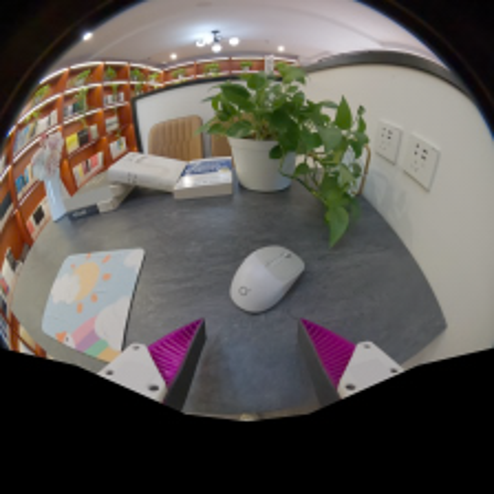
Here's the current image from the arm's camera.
- Which of the potted plant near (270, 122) or the mouse sits with a smaller gap to the image's lower border?
= the mouse
- Which direction, right or left as seen in the image, should the book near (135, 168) be nudged to get it farther from the mouse?
= left
- Sweeping a vertical line from the image's left edge toward its right, would it reach the white vase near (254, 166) before the book?
= no
- Is the sign of range_to(the book) minus range_to(the potted plant) positive or negative?
= positive
- If y counts upward from the bottom of the image, does min(y of the mouse, y of the book) equal the y of the mouse?
= yes
- In a depth map coloured red for near and blue for far, would the potted plant be bluer than the white vase?
= no
